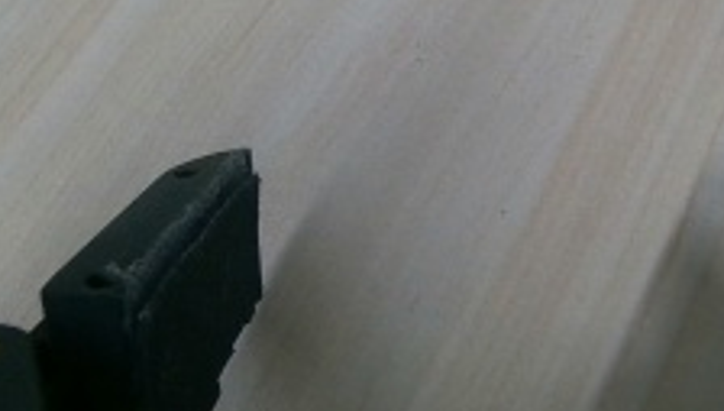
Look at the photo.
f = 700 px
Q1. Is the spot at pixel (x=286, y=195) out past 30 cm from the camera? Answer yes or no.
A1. No

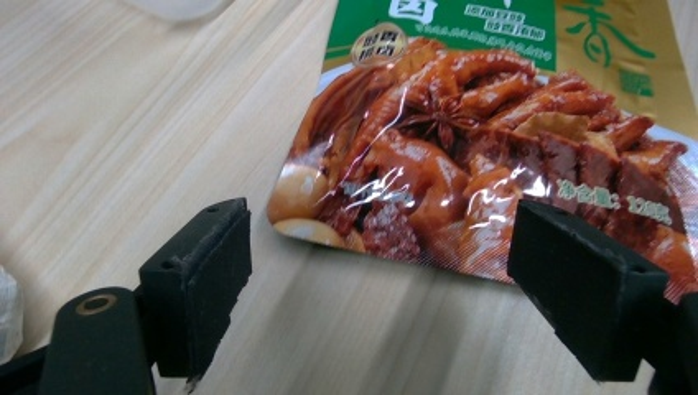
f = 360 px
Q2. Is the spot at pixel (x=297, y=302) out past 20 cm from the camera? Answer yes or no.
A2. No

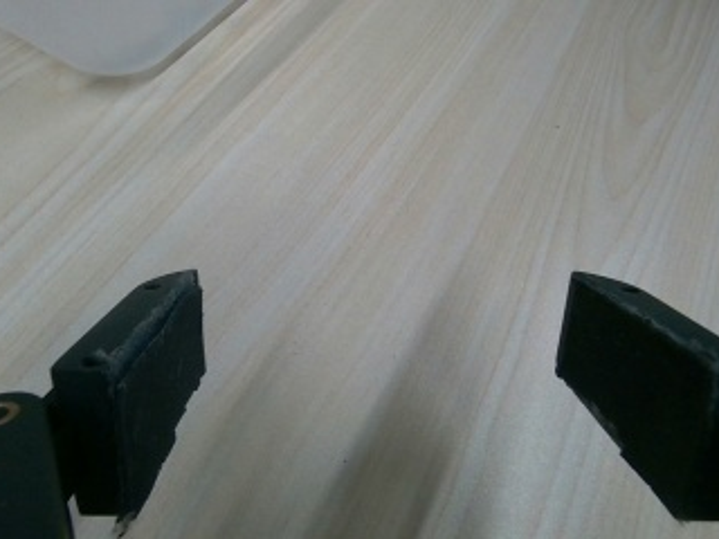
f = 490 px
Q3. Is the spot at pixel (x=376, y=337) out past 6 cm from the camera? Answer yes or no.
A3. Yes

